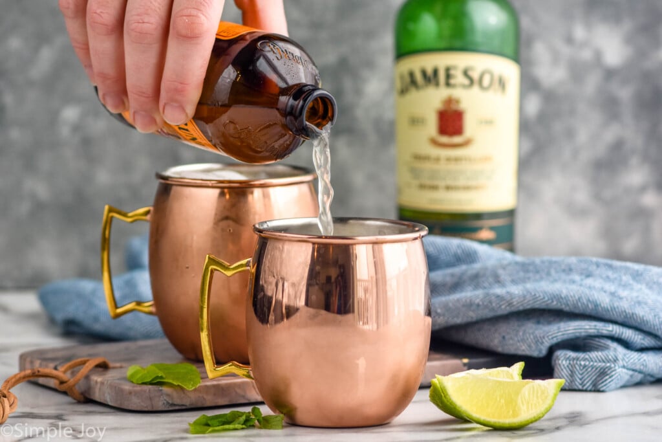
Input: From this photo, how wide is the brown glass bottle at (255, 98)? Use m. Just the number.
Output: 0.075
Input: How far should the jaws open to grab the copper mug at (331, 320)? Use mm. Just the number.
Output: 105
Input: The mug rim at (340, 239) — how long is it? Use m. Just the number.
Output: 0.081
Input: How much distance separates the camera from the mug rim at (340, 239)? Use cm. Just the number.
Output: 58.8
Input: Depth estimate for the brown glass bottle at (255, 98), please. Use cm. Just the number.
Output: 65.7
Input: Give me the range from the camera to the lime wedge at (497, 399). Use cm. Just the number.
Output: 61.8
